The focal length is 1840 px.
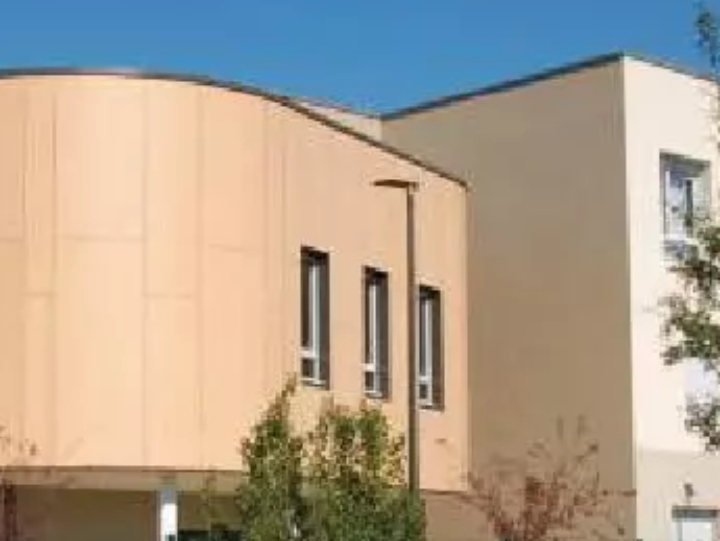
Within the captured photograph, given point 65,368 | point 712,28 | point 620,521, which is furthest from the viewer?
point 620,521

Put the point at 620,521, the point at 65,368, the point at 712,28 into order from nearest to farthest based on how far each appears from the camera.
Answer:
the point at 712,28
the point at 65,368
the point at 620,521

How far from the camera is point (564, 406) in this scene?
35769mm

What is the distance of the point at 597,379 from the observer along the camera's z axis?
3523 cm

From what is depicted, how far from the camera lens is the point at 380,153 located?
34.3 m

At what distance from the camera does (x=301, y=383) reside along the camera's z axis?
31129 mm

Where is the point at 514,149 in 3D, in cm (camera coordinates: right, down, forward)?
(313, -244, 3727)

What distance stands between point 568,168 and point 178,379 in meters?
10.8

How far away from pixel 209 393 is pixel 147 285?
201 cm

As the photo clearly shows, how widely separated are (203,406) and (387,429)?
1179 cm

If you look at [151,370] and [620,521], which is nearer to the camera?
[151,370]

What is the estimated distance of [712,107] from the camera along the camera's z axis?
36101 millimetres

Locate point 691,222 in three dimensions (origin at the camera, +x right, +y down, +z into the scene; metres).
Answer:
(3.79, -0.55, 20.98)

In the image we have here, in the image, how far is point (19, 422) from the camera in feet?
91.6

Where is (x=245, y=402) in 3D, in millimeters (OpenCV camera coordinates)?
(-1855, 2126, 29627)

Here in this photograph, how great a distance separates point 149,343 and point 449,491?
29.9ft

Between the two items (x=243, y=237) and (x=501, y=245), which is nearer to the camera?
(x=243, y=237)

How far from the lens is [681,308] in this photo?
2084 centimetres

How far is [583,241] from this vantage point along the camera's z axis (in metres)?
35.6

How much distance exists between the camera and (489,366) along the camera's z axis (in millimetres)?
37793

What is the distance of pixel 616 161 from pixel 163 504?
1144cm

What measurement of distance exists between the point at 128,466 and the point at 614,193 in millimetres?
11693

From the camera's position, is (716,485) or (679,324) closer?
(679,324)
